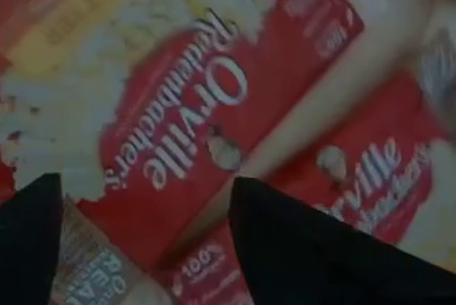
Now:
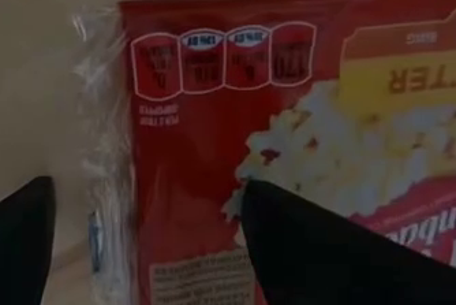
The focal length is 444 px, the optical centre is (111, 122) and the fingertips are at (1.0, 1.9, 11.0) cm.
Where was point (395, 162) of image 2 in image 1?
[98, 78]
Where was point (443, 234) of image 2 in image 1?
[182, 92]
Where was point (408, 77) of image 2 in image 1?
[57, 29]
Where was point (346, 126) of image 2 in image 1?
[45, 84]
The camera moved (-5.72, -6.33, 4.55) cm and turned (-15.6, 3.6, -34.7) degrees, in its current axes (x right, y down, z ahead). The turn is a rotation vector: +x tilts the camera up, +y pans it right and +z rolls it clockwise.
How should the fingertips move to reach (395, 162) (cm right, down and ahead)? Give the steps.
Same point in image 1: (98, 78)
Lens distortion: small
Without the rotation = (98, 78) rotated by (15.6, -3.6, 34.7) degrees = (136, -51)
Parallax in x = 136 - 395 = -259 px
Pixels from centre = 136 - 111 = 25 px
Depth = (focal length * move right - pixels from centre * move ahead) / parallax = (444 * (-5.72) - 25 * 4.55) / (-259) = (-2539.68 - 113.75) / (-259) = -2653.43 / (-259) = 10.2 cm
Right of the camera = (x - centre x) * depth / focal length = (395 - 111) * 10.2 / 444 = 6.5 cm
Down from the camera = (y - centre y) * depth / focal length = (162 - 122) * 10.2 / 444 = 0.9 cm
Offset = (right, down, depth) - fingertips = (6.5, 0.9, 10.2) - (1.0, 1.9, 11.0) = (5.5, -1.0, -0.8) cm
Between the fingers? no
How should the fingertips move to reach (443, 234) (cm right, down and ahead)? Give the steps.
Same point in image 1: (182, 92)
Lens distortion: small
Without the rotation = (182, 92) rotated by (15.6, -3.6, 34.7) degrees = (199, 14)
Parallax in x = 199 - 443 = -244 px
Pixels from centre = 199 - 111 = 88 px
Depth = (focal length * move right - pixels from centre * move ahead) / parallax = (444 * (-5.72) - 88 * 4.55) / (-244) = (-2539.68 - 400.4) / (-244) = -2940.08 / (-244) = 12.0 cm
Right of the camera = (x - centre x) * depth / focal length = (443 - 111) * 12.0 / 444 = 9.0 cm
Down from the camera = (y - centre y) * depth / focal length = (234 - 122) * 12.0 / 444 = 3.0 cm
Offset = (right, down, depth) - fingertips = (9.0, 3.0, 12.0) - (1.0, 1.9, 11.0) = (8.0, 1.1, 1.0) cm
Between the fingers? no
